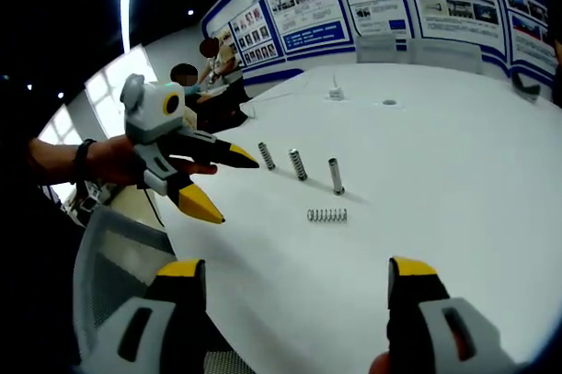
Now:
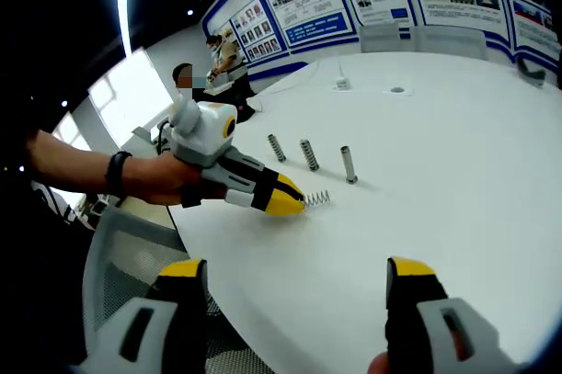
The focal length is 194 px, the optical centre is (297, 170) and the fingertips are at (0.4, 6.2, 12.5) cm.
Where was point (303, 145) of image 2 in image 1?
[292, 155]
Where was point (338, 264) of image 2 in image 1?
[325, 272]
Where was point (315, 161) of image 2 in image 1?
[304, 171]
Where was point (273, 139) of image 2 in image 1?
[263, 147]
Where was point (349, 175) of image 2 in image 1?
[337, 186]
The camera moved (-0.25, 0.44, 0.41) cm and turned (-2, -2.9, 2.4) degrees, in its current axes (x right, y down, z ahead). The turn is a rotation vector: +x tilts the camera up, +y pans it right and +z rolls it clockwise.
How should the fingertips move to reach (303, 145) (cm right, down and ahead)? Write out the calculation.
Match in image 1: (292, 155)
Lens distortion: small
Corrected for the turn = (292, 155) rotated by (2, 2.9, -2.4) degrees = (301, 148)
Parallax in y = 148 - 145 = 3 px, too small to triangulate
Depth ~ 29.0 cm
Right of the camera = (x - centre x) * depth / focal length = (303 - 297) * 29.0 / 194 = 0.9 cm
Down from the camera = (y - centre y) * depth / focal length = (145 - 170) * 29.0 / 194 = -3.7 cm
Offset = (right, down, depth) - fingertips = (0.9, -3.7, 29.0) - (0.4, 6.2, 12.5) = (0.5, -9.9, 16.5) cm
Between the fingers? no
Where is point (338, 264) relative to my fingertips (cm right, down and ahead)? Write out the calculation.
Match in image 1: (325, 272)
Lens distortion: too large to triangulate
Depth ~ 18.8 cm
Right of the camera ~ 4.3 cm
Down from the camera ~ 10.1 cm
Offset = (right, down, depth) - fingertips = (4.3, 10.1, 18.8) - (0.4, 6.2, 12.5) = (3.9, 3.9, 6.3) cm
Between the fingers? no
